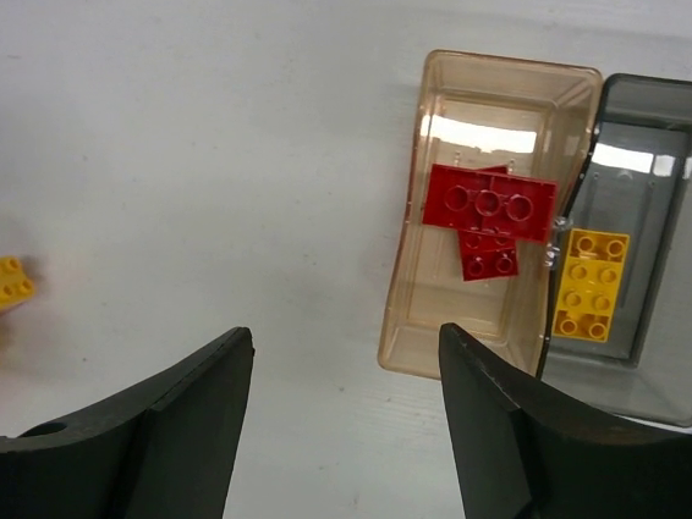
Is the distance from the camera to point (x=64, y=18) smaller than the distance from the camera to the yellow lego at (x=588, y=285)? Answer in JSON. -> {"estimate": false}
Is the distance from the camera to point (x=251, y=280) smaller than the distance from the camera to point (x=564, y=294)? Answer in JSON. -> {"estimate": false}
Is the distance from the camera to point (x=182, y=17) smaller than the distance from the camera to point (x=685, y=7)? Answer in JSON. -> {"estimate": false}
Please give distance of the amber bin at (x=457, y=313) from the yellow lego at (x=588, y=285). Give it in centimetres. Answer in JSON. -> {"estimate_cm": 7.8}
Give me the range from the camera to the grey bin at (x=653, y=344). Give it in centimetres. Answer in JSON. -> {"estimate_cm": 27.6}
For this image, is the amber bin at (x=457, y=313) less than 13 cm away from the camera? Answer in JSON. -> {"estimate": false}
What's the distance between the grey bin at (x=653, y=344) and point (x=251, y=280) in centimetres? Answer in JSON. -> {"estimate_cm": 25.3}
